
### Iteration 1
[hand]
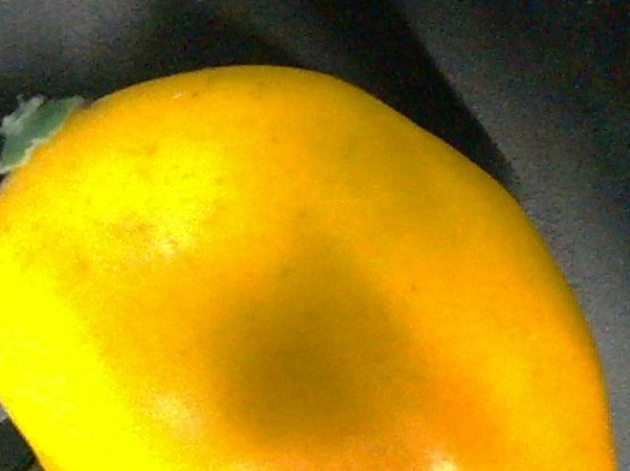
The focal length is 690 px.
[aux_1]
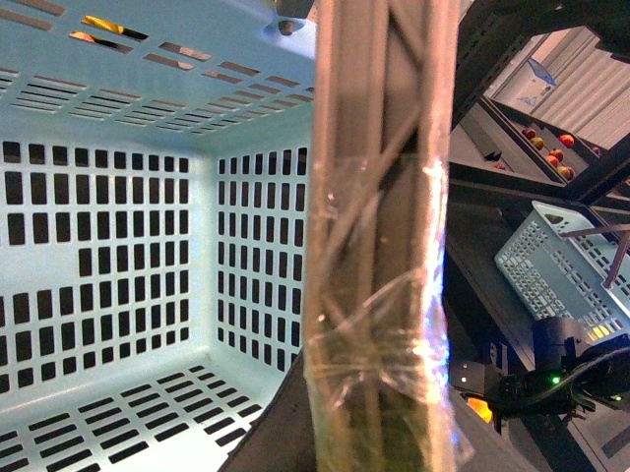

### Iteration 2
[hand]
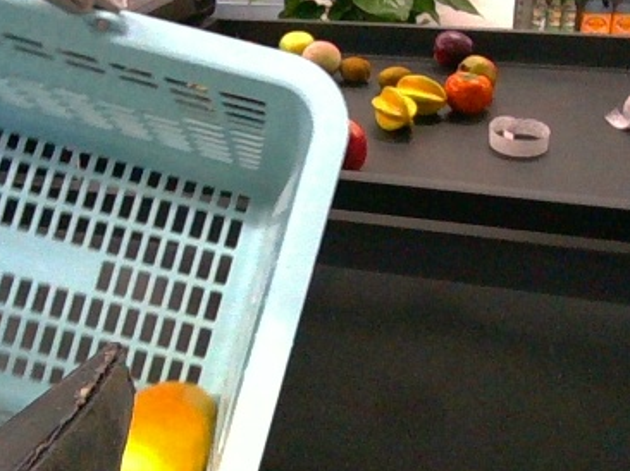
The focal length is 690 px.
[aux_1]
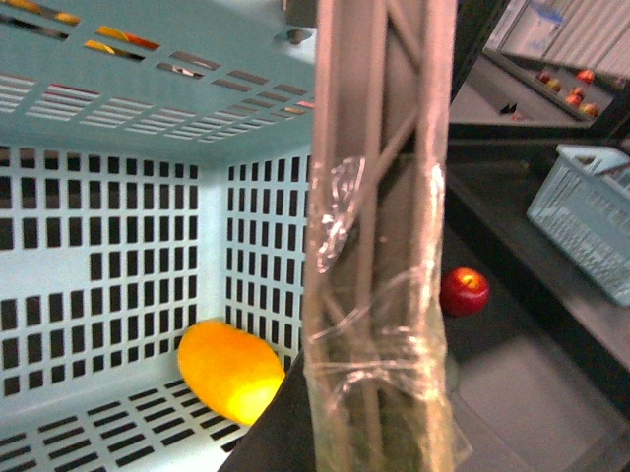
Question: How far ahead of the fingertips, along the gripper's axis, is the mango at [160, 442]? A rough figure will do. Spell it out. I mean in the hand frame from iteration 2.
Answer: two hundred four millimetres

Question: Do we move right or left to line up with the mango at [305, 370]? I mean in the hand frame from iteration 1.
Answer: left

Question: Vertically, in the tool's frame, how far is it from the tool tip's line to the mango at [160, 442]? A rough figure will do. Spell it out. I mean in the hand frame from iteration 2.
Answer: down by two hundred fifty-five millimetres

